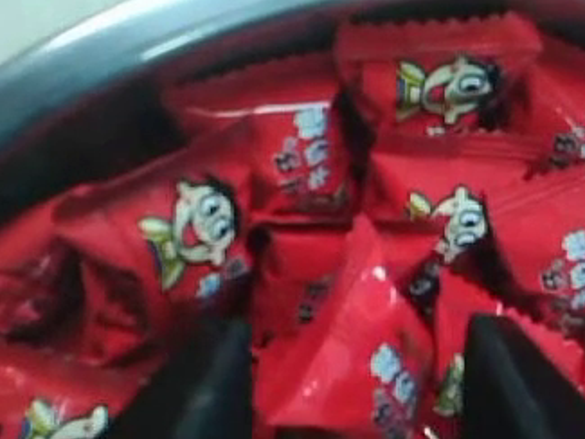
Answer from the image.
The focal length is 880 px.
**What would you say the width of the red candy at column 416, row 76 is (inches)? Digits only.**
1.0

